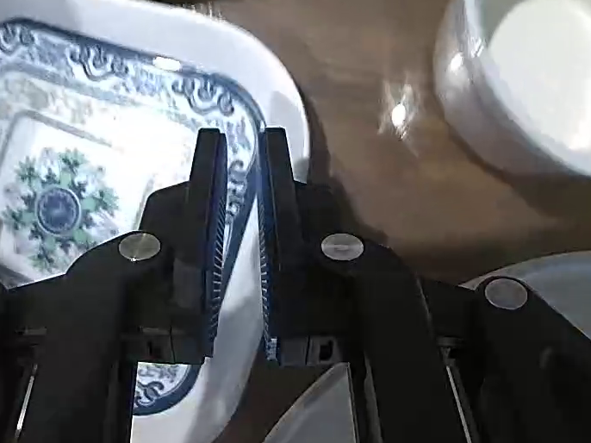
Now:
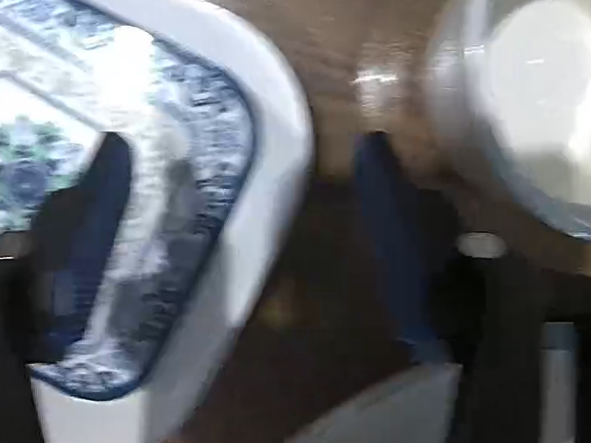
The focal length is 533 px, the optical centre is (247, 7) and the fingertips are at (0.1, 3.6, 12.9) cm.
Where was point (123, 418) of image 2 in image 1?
[168, 428]
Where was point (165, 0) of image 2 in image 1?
[179, 23]
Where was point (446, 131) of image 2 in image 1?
[463, 120]
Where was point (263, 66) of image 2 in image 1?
[277, 74]
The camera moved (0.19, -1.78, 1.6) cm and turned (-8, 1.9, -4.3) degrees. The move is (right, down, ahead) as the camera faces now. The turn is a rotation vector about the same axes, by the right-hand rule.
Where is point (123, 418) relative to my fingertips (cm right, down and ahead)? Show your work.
In image 1: (168, 428)
Lens distortion: large, but it has little effect on this depth
Corrected for the turn = (168, 428) rotated by (8, -1.9, 4.3) degrees = (132, 314)
Parallax in y = 314 - 418 = -104 px
Pixels from centre = 314 - 7 = 307 px
Depth = (focal length * move down - pixels from centre * move ahead) / parallax = (533 * (-1.78) - 307 * 1.6) / (-104) = (-948.74 - 491.2) / (-104) = -1439.94 / (-104) = 13.8 cm
Right of the camera ≈ -4.2 cm
Down from the camera ≈ 14.0 cm
Offset = (right, down, depth) - fingertips = (-4.2, 14.0, 13.8) - (0.1, 3.6, 12.9) = (-4.3, 10.4, 0.9) cm
Would the fingertips close on that exact spot? no
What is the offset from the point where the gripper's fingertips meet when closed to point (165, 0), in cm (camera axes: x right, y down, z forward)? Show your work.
In image 1: (179, 23)
Lens distortion: small
Corrected for the turn = (179, 23) rotated by (8, -1.9, 4.3) degrees = (162, -58)
Parallax in y = -58 - 0 = -58 px
Pixels from centre = -58 - 7 = -65 px
Depth = (focal length * move down - pixels from centre * move ahead) / parallax = (533 * (-1.78) - (-65) * 1.6) / (-58) = (-948.74 - (-104)) / (-58) = -844.74 / (-58) = 14.6 cm
Right of the camera = (x - centre x) * depth / focal length = (165 - 247) * 14.6 / 533 = -2.2 cm
Down from the camera = (y - centre y) * depth / focal length = (0 - 7) * 14.6 / 533 = -0.2 cm
Offset = (right, down, depth) - fingertips = (-2.2, -0.2, 14.6) - (0.1, 3.6, 12.9) = (-2.3, -3.8, 1.7) cm
Would the fingertips close on that exact spot? no
